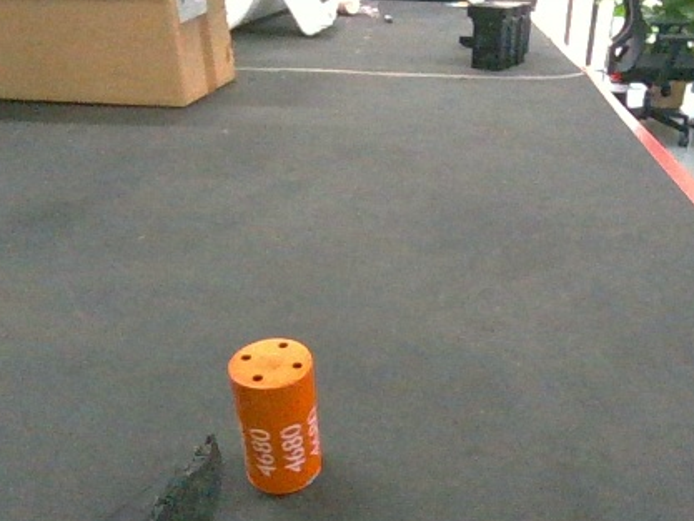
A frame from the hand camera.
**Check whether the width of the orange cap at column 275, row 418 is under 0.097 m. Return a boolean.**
True

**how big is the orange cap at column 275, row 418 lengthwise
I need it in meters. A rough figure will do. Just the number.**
0.09

